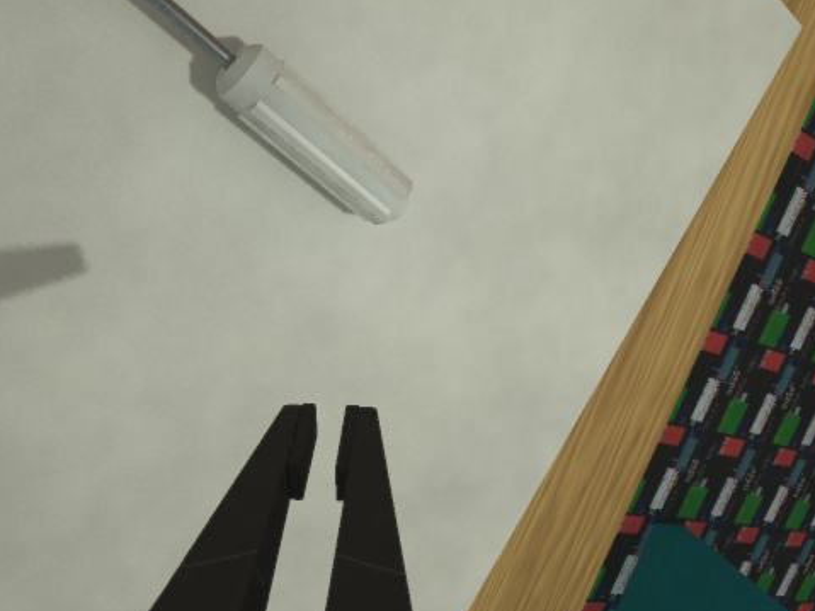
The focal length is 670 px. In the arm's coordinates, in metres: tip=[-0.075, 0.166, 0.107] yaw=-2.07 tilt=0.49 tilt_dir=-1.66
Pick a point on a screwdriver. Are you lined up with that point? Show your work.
Screwdriver: pixel (281, 106)
Going straight down, the gripper lands at: (237, 269)
Offset right in the image ≈ 0.010 m
Offset up in the image ≈ 0.050 m
Image right, in the arm's axes = (cos(yaw), sin(yaw)) = (cos(-2.07), sin(-2.07)) = (-0.479, -0.878)
Image up, in the arm's axes = (-sin(yaw), cos(yaw)) = (0.878, -0.479)
Move = offset right · image right + offset up · image up = 0.010 · (-0.479, -0.878) + 0.050 · (0.878, -0.479) = (0.039, -0.033) m
New position = tip + move = (-0.075, 0.166) + (0.039, -0.033) = (-0.036, 0.133) m
Distance to move = √(0.039² + (-0.033)²) = 0.051 m
Lined up (within 0.02 m)? 0.051 ≥ 0.02, so no
